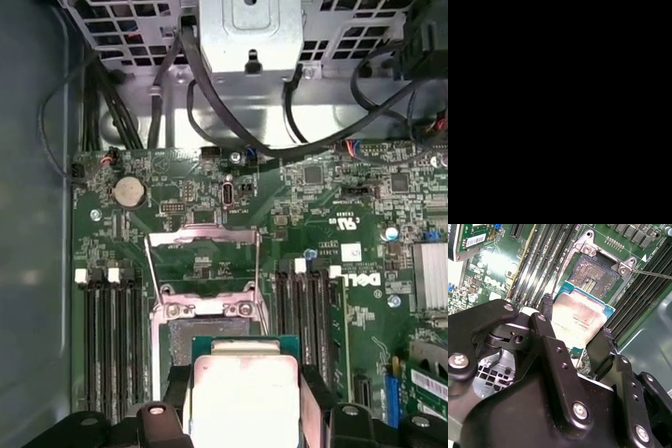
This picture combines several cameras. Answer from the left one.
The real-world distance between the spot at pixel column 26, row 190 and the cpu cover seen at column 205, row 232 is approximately 106 mm.
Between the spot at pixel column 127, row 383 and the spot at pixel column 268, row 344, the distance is 124 mm.
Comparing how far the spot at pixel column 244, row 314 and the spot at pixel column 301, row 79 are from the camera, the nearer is the spot at pixel column 244, row 314.
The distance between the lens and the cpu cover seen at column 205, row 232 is 241 mm.
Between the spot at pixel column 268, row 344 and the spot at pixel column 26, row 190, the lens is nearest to the spot at pixel column 268, row 344.
